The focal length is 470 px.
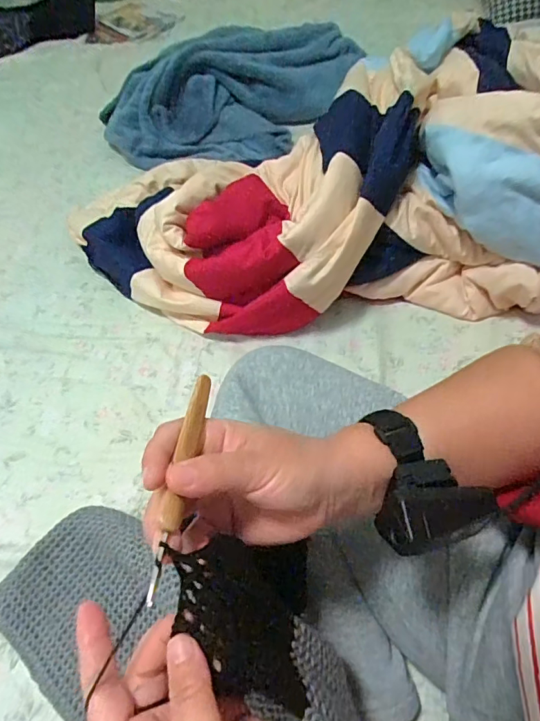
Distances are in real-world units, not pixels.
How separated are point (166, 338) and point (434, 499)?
1.588 feet

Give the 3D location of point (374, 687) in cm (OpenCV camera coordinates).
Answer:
(9.0, 28.0, 40.7)

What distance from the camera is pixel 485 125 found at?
52.7 centimetres

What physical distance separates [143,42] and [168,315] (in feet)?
3.340

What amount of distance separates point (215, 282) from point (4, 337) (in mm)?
340

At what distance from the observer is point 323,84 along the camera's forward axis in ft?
3.073

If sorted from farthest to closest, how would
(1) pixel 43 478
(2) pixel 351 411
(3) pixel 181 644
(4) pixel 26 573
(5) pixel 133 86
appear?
1. (5) pixel 133 86
2. (1) pixel 43 478
3. (4) pixel 26 573
4. (2) pixel 351 411
5. (3) pixel 181 644

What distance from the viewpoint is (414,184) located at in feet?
2.087

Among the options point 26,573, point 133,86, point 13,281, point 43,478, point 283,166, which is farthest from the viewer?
point 133,86

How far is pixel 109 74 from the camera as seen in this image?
4.121ft

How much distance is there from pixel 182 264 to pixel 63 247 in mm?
318

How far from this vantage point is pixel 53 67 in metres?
1.228

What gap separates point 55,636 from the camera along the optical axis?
0.453 meters

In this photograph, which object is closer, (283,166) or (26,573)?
(26,573)

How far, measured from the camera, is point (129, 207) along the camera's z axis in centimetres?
78.2

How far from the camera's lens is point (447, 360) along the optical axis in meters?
0.636

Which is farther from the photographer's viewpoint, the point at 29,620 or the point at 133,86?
the point at 133,86

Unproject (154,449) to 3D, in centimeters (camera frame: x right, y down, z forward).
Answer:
(-6.1, 4.7, 25.2)

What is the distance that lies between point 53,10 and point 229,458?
1605 mm

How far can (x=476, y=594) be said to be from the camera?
1.219 ft

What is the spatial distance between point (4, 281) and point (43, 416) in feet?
0.981

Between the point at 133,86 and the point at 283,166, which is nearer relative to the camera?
the point at 283,166

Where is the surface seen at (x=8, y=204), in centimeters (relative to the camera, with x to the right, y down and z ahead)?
(-49.4, -29.4, 89.3)
